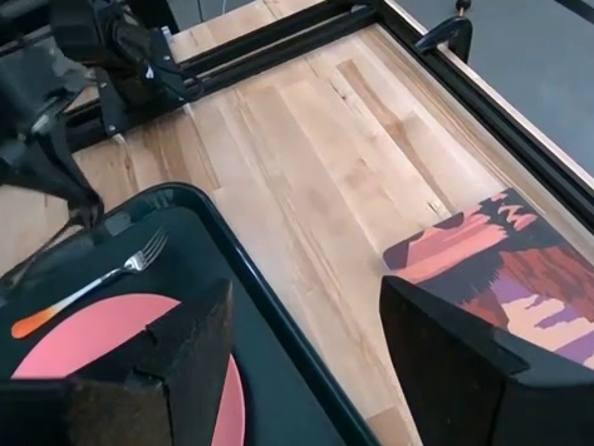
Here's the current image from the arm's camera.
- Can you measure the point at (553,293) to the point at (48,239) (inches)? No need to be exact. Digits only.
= 22
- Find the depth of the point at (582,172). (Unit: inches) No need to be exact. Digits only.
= 16
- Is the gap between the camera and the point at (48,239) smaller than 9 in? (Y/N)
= N.
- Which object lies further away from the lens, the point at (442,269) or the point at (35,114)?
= point at (442,269)
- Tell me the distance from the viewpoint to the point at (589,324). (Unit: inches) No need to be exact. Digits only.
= 14
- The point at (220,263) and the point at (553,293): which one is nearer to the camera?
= point at (553,293)
